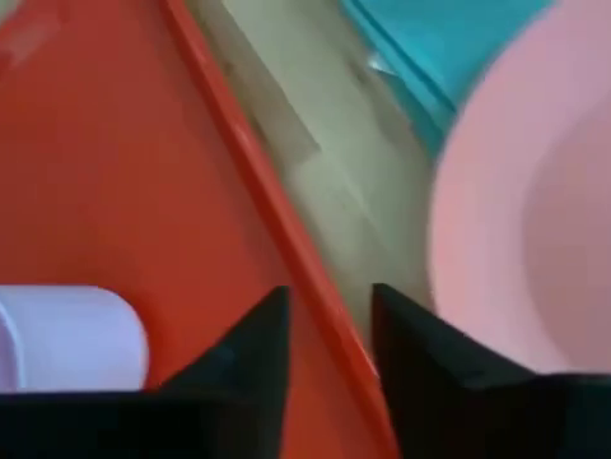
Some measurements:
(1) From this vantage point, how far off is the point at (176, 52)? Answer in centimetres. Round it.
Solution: ~27 cm.
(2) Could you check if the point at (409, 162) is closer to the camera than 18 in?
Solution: Yes.
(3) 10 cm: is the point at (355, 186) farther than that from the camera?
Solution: Yes.
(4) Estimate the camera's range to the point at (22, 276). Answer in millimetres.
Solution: ~289 mm.
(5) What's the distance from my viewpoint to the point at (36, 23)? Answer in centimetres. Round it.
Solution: ~31 cm.
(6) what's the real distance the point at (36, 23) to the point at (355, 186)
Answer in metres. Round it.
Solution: ~0.29 m.
